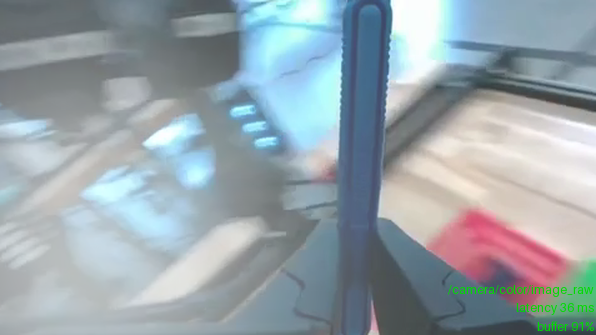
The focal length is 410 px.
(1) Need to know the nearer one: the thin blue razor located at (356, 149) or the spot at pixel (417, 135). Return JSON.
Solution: {"estimate": "thin blue razor located at (356, 149)"}
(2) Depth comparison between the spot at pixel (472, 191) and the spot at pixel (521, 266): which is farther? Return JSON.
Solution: {"estimate": "spot at pixel (472, 191)"}
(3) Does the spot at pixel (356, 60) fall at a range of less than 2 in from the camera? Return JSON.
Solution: {"estimate": false}
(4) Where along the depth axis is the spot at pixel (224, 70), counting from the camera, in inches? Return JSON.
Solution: {"estimate_in": 8.7}
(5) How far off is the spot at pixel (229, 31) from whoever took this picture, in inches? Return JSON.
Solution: {"estimate_in": 8.6}
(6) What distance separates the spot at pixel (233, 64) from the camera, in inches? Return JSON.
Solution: {"estimate_in": 8.8}
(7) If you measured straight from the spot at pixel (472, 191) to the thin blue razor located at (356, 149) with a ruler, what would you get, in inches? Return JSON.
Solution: {"estimate_in": 18.1}
